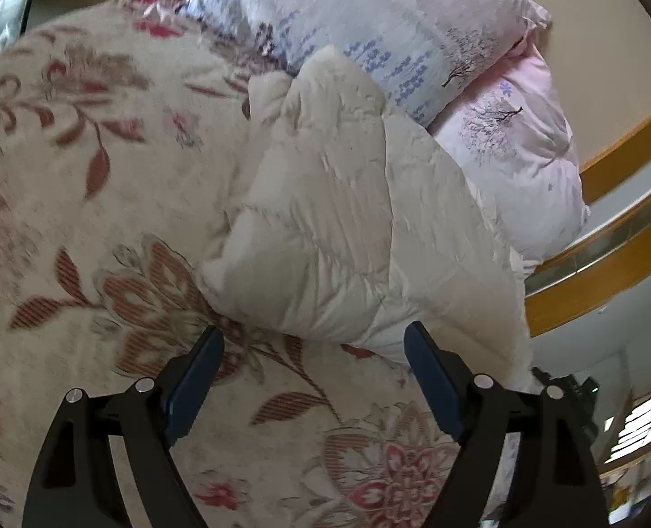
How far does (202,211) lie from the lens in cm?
14.4

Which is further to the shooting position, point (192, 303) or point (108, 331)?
point (192, 303)

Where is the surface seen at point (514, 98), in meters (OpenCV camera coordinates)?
(0.309, -0.261, 0.298)

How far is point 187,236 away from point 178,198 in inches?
0.97

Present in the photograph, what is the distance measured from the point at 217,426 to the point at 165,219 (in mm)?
107

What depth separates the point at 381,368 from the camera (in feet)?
0.606

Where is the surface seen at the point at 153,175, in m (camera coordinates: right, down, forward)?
(-0.098, -0.050, 0.128)

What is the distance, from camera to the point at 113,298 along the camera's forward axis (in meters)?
0.092

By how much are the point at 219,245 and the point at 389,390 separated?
152mm

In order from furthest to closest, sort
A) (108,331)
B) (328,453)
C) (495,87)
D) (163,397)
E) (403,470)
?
(495,87)
(403,470)
(328,453)
(108,331)
(163,397)

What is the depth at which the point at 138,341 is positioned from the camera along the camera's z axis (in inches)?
3.70

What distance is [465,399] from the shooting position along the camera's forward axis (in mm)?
68

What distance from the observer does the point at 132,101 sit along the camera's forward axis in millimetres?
131

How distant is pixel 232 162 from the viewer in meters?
0.174

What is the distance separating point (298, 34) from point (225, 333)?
0.319 m

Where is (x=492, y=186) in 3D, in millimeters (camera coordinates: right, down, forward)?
(280, -125, 381)

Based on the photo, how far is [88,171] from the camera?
99 millimetres

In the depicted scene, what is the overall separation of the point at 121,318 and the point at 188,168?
0.100m

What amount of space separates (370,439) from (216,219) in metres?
0.170

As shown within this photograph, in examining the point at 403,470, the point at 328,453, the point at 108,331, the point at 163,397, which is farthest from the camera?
the point at 403,470

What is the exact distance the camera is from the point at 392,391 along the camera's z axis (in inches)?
7.15

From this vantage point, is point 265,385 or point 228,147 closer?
point 265,385

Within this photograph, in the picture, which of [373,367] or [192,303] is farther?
[373,367]
